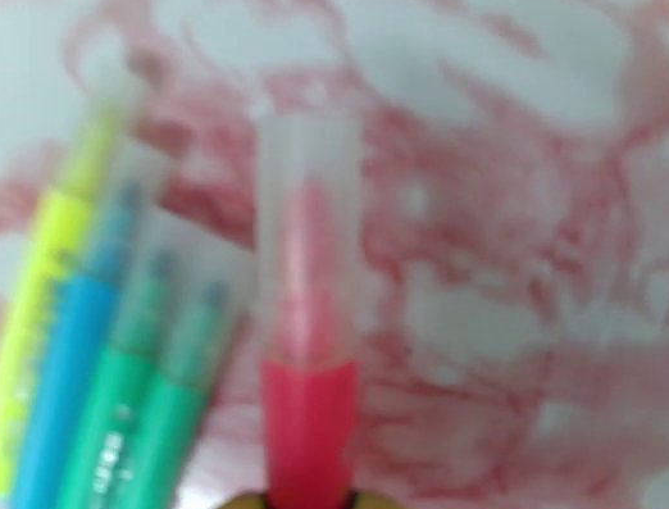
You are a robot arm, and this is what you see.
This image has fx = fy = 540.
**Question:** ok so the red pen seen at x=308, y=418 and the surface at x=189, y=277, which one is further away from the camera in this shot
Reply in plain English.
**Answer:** My answer is the surface at x=189, y=277.

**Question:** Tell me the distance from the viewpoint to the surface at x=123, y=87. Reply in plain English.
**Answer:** About 135 mm from the camera.

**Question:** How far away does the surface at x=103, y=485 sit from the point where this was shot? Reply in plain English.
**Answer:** 119 mm, roughly.

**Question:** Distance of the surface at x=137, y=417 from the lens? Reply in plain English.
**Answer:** I'd estimate 121 mm.

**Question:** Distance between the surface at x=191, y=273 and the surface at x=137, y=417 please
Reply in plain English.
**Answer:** Best guess: 38 mm.

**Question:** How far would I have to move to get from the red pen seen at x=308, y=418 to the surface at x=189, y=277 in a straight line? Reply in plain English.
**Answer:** It comes to 64 mm.

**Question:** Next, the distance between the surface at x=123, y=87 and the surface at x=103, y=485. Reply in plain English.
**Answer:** Around 107 mm, point to point.

